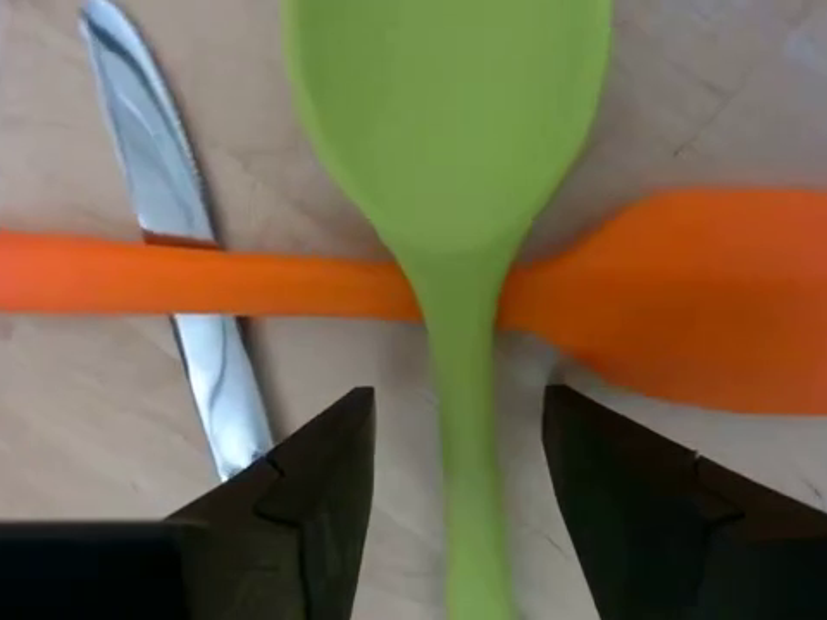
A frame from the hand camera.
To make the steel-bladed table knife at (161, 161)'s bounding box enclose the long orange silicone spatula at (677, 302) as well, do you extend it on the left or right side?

Right

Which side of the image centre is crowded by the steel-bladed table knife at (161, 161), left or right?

Left

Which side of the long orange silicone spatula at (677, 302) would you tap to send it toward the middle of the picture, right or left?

Right

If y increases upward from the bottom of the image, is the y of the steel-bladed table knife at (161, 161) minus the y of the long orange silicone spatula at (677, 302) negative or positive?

Positive

